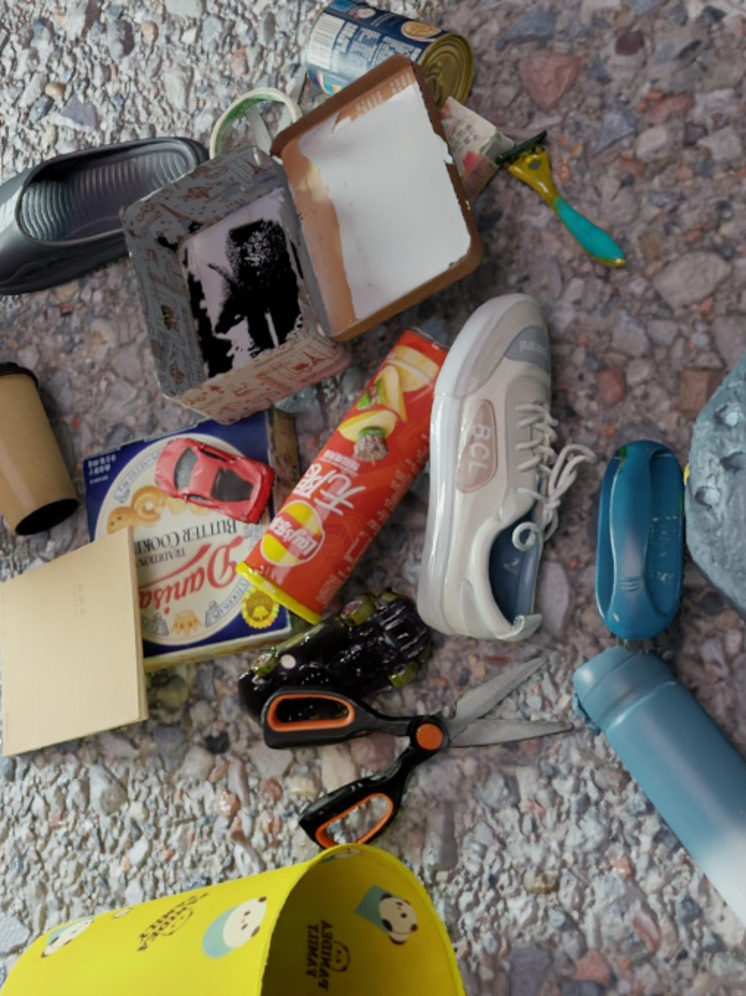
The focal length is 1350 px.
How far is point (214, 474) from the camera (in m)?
1.003
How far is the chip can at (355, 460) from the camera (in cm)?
96.1
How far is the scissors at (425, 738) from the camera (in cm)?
95.3
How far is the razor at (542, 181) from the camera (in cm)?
96.2
